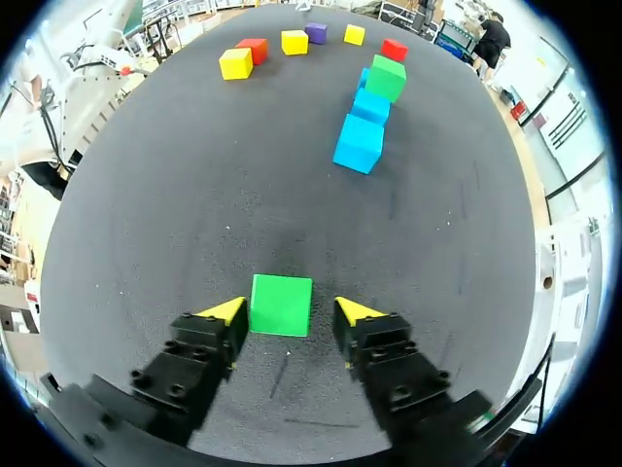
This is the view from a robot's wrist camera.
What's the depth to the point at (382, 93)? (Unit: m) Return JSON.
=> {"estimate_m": 0.140}
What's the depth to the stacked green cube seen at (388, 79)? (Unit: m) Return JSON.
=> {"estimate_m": 0.123}
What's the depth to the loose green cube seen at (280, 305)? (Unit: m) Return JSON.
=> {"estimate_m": 0.095}
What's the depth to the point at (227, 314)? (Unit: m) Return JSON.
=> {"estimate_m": 0.085}
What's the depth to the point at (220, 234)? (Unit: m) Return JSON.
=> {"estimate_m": 0.134}
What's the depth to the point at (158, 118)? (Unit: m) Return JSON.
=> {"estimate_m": 0.168}
